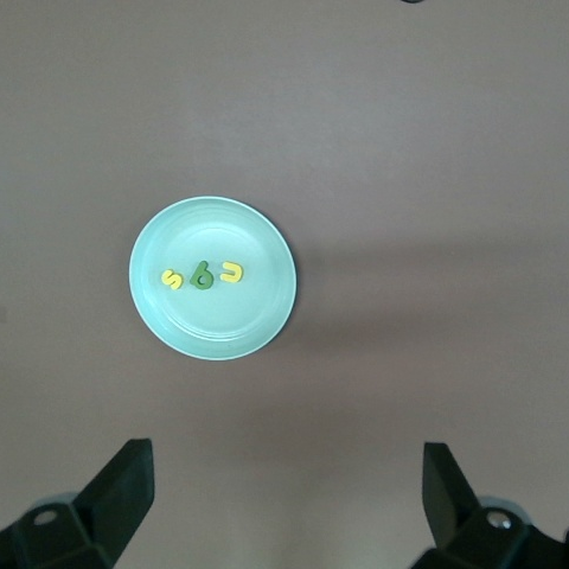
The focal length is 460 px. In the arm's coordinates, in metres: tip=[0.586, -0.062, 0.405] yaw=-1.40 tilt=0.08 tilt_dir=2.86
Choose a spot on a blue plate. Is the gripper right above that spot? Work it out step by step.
Blue plate: pixel (213, 272)
Where the gripper would land: (322, 274)
Error right in the picture ~ -0.132 m
Error up in the picture ~ 0.004 m
Picture right, in the arm's axes = (cos(yaw), sin(yaw)) = (cos(-1.40), sin(-1.40)) = (0.170, -0.985)
Picture up, in the arm's axes = (-sin(yaw), cos(yaw)) = (0.985, 0.170)
Move = error right * picture right + error up * picture up = -0.132 * (0.170, -0.985) + 0.004 * (0.985, 0.170) = (-0.019, 0.131) m
Goal = tip + move = (0.586, -0.062) + (-0.019, 0.131) = (0.567, 0.069) m
Length of the move = sqrt((-0.019)**2 + 0.131**2) = 0.132 m
Lined up (within 0.02 m)? 0.132 >= 0.02, so no
